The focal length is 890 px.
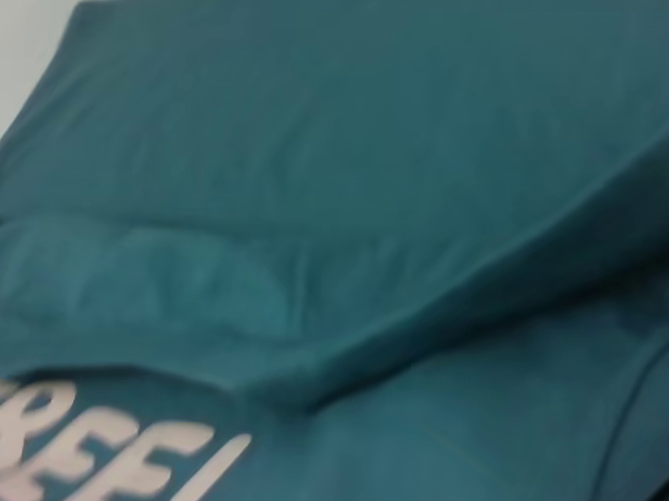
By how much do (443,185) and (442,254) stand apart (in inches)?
1.49

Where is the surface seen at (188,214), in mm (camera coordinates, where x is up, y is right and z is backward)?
(18, -74, -450)

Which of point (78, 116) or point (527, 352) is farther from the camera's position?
point (78, 116)

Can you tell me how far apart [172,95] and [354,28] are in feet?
0.43

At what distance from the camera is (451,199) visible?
35.6 centimetres

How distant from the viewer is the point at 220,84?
515mm

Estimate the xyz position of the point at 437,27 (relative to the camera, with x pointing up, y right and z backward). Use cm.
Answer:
(11.0, 5.1, -43.5)

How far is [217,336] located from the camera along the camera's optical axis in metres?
0.38

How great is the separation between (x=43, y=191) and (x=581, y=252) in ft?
1.21

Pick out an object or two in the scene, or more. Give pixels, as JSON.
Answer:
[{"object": "lettering", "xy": [69, 457]}]

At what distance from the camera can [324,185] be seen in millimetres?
406

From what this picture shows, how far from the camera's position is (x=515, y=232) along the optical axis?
1.053ft

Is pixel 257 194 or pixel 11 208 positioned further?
pixel 11 208

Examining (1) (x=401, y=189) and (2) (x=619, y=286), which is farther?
(1) (x=401, y=189)

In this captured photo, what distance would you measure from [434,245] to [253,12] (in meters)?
0.26

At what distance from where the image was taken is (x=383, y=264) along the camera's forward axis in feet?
1.15

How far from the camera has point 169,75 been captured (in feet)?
1.82

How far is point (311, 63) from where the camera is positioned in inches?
18.68
